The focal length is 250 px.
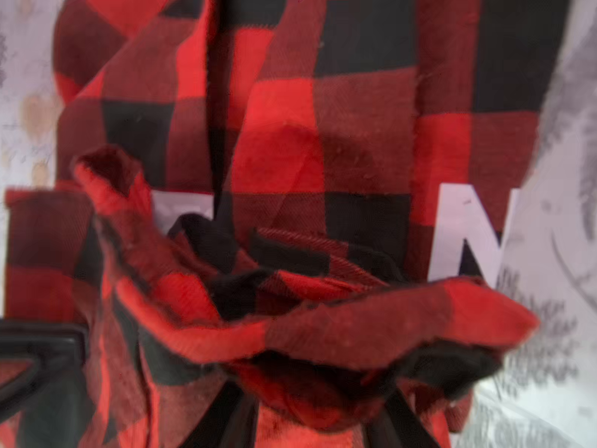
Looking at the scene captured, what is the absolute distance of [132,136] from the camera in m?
0.139

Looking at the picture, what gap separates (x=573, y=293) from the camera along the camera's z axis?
3.40 inches

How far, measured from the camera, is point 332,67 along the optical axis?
0.096 meters

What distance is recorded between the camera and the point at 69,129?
0.483ft

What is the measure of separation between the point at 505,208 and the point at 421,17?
0.072 metres

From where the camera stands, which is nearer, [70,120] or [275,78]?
[275,78]

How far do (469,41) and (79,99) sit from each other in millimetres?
191

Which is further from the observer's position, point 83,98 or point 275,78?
point 83,98

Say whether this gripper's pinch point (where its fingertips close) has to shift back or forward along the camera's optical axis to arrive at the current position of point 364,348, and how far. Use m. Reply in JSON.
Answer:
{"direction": "back", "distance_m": 0.031}

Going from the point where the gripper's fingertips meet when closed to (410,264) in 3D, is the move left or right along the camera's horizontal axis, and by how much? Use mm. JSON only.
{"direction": "right", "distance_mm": 43}

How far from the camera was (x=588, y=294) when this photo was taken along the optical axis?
0.085 meters

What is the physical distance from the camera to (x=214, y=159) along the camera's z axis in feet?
0.416

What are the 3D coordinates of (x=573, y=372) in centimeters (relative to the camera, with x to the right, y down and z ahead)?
(10.1, 5.1, 8.9)

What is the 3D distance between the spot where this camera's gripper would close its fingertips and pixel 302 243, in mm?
43

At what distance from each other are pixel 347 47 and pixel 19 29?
0.241 m

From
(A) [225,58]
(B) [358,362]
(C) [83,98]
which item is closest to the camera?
(B) [358,362]

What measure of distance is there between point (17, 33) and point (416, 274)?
298mm

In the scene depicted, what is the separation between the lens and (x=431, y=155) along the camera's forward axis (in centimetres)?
9.3

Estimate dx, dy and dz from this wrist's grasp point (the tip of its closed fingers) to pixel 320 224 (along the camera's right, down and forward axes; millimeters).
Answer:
(7, -48, 13)

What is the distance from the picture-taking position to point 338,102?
9.6 centimetres

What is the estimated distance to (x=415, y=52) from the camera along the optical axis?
0.087 m

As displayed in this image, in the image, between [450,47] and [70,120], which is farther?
[70,120]

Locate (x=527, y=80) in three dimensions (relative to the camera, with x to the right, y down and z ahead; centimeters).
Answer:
(7.9, -4.6, 8.2)

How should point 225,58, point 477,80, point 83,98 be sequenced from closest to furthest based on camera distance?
point 477,80 → point 225,58 → point 83,98

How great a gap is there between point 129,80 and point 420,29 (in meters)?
0.141

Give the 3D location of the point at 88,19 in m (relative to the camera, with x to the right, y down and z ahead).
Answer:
(-0.116, -0.106, 0.142)

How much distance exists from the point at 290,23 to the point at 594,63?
0.107m
